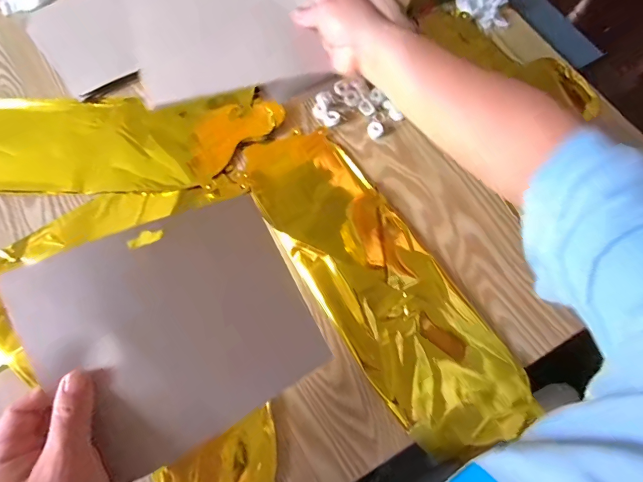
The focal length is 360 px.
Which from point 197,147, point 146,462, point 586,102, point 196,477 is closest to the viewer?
point 146,462

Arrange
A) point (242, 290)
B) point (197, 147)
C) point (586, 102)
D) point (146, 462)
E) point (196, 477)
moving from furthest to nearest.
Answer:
point (586, 102), point (197, 147), point (242, 290), point (196, 477), point (146, 462)

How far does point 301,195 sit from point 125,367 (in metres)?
0.252

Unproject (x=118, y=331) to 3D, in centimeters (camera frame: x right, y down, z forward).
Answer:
(-16.5, 7.4, 29.5)

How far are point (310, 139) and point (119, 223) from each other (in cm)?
24.5

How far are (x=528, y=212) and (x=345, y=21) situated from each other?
0.237m

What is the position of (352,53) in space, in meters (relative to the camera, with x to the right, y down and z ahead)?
(0.030, -0.179, 0.348)

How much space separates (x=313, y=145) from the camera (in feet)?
1.493

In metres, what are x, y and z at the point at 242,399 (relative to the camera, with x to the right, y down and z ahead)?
(-0.078, 0.158, 0.363)

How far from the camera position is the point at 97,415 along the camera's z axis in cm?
24.7

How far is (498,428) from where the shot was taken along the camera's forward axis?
34.2 cm

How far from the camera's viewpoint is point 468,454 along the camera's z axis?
33.6cm

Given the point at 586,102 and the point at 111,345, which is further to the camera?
the point at 586,102

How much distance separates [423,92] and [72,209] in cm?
40.2

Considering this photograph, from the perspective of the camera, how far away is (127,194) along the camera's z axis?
0.427 meters

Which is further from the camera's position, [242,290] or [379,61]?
[242,290]

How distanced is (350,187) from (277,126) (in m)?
0.129

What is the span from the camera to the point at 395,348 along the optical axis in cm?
37.0

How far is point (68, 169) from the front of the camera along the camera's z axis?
0.438 meters

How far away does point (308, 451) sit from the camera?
1.114 feet

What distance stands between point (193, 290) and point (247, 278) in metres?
0.063

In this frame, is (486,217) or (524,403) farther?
(486,217)

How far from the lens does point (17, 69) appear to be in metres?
0.494
